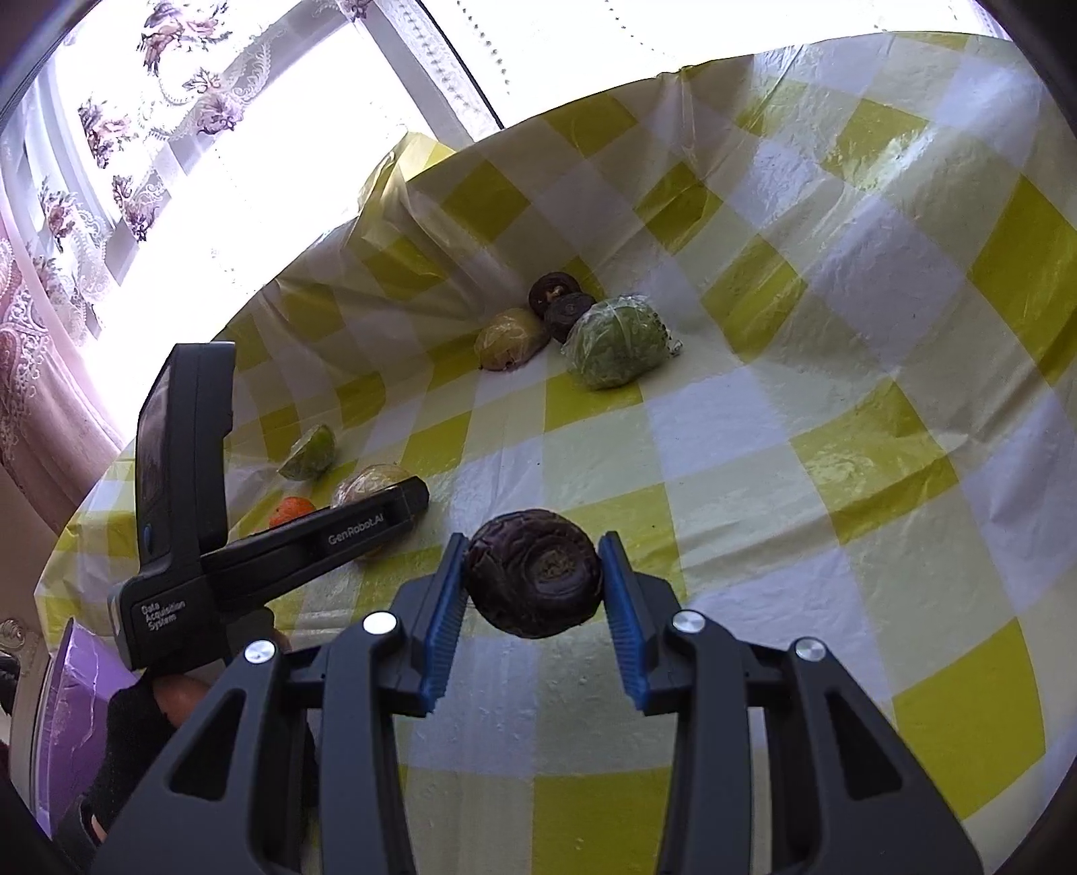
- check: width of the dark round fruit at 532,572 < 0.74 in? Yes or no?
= no
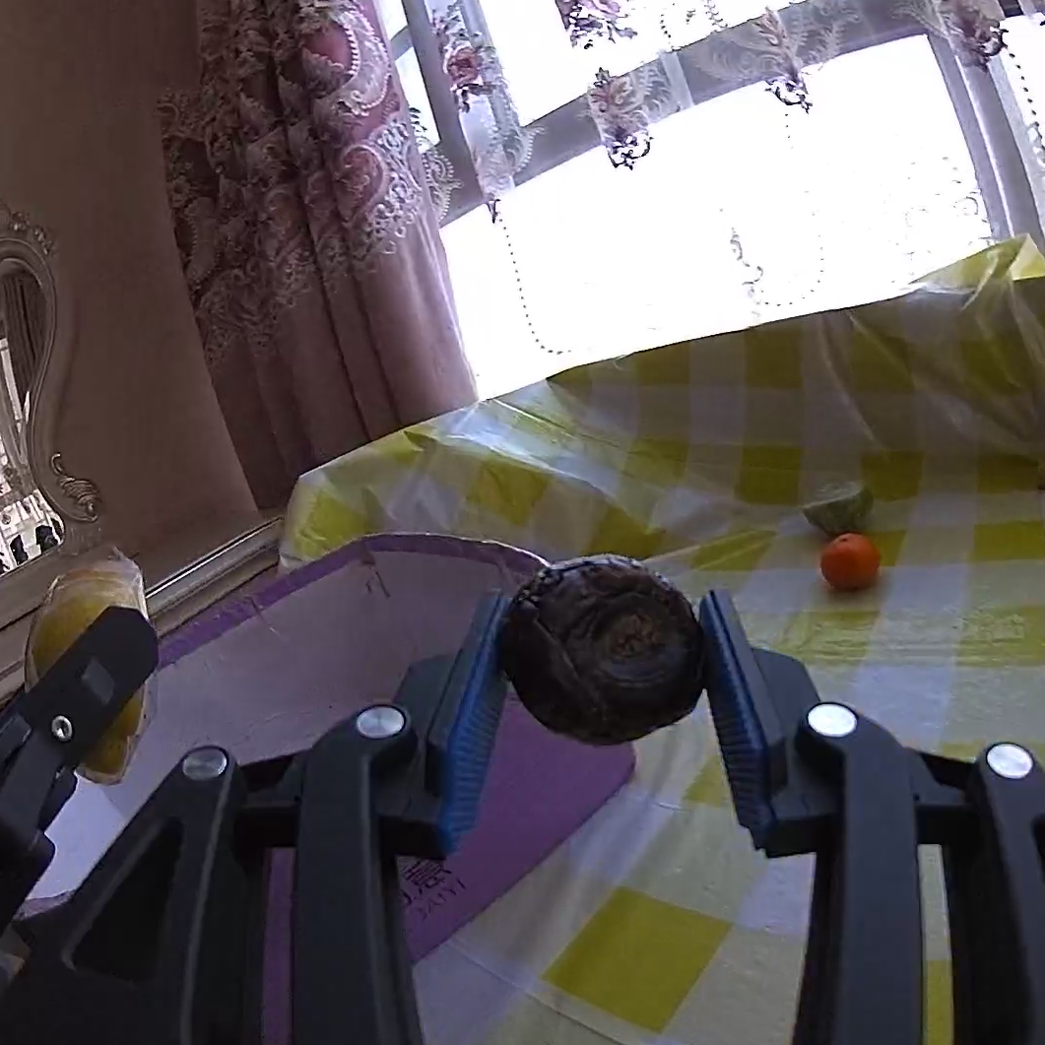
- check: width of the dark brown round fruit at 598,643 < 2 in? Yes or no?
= yes
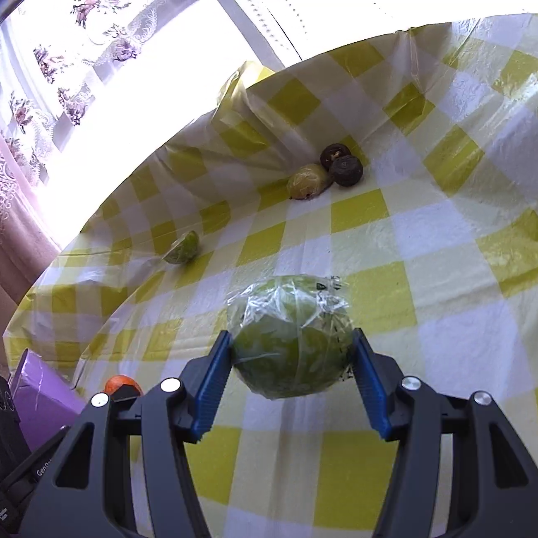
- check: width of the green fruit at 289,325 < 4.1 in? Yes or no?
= yes
